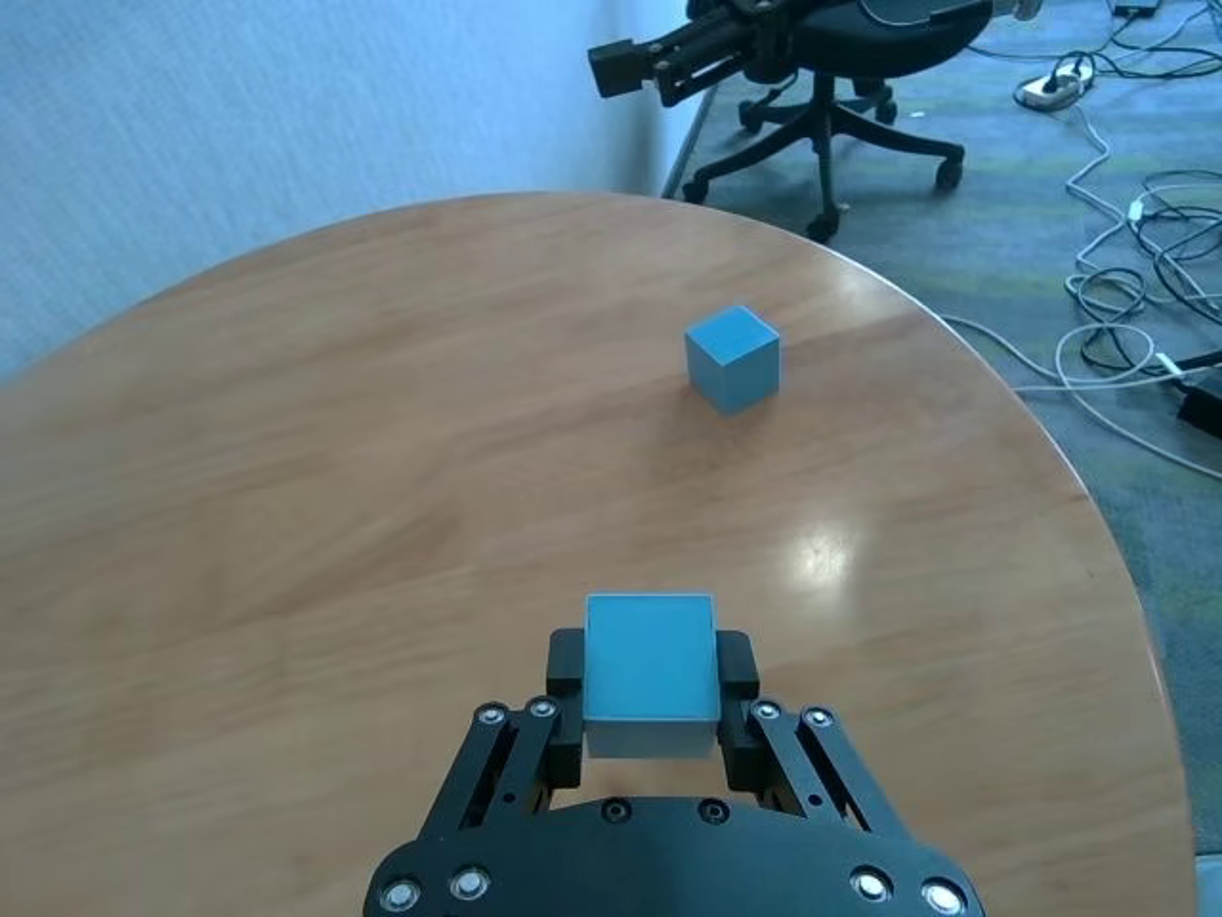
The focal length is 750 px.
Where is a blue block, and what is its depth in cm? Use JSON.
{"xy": [652, 702], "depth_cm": 16.0}
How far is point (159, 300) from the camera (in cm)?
47.8
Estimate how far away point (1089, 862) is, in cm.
20.2
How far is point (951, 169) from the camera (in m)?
1.696
